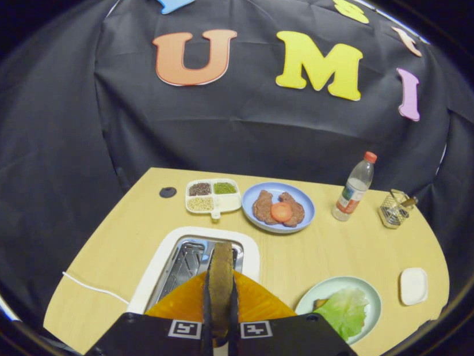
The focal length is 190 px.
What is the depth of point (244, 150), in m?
0.715
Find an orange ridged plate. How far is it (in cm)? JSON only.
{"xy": [253, 303], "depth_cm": 8.9}
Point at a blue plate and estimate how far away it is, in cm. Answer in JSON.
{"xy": [277, 207], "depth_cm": 47.2}
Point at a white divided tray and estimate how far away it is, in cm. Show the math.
Location: (214, 197)
Edges: (185, 199), (241, 199)
Span in the image = 241 - 185 = 56 px
Actual span ≈ 15.5 cm
Depth = focal length × actual span / span in the image = 190 × 15.5 / 56 = 52.6 cm
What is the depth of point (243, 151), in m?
0.718
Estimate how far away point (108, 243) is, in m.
0.358
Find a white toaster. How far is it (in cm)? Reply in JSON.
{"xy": [155, 269], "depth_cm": 16.6}
